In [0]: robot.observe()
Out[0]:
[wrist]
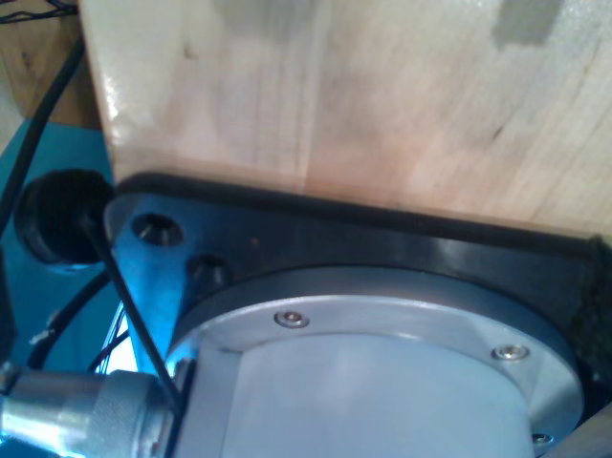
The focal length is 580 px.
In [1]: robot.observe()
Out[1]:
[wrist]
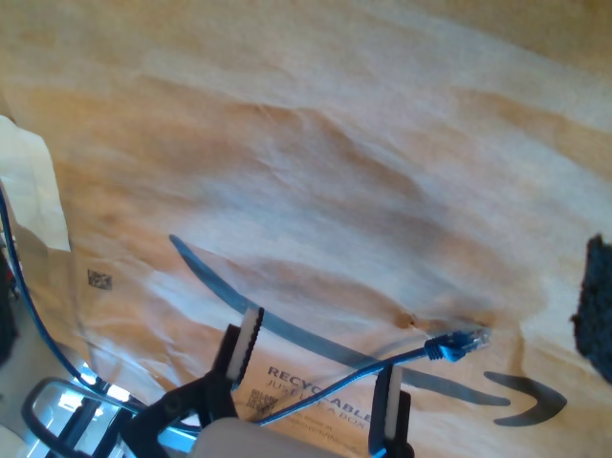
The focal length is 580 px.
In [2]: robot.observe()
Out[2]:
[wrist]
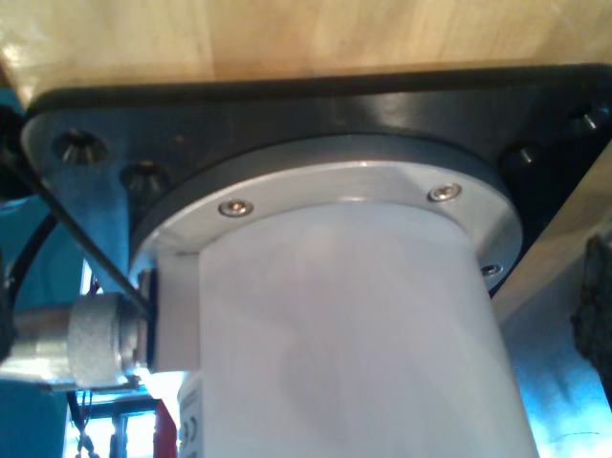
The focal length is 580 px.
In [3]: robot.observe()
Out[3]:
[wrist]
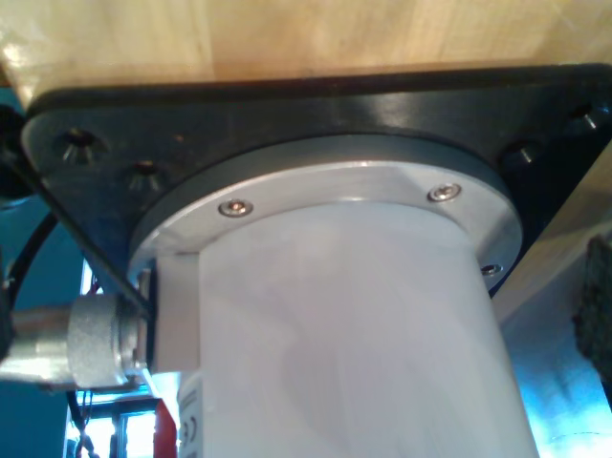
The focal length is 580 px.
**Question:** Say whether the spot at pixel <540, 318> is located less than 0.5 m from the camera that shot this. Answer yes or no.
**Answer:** Yes

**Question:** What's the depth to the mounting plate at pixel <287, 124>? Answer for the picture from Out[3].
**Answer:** 0.136 m

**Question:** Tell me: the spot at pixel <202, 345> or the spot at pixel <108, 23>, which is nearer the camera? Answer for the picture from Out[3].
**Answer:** The spot at pixel <108, 23>

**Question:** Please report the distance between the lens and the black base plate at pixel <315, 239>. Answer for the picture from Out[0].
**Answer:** 0.132 m

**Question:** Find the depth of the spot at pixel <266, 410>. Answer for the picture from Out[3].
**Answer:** 0.138 m

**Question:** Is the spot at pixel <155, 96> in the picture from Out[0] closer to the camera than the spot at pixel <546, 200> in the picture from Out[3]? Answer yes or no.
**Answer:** Yes

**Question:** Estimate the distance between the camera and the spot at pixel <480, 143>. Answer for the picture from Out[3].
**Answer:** 0.153 m

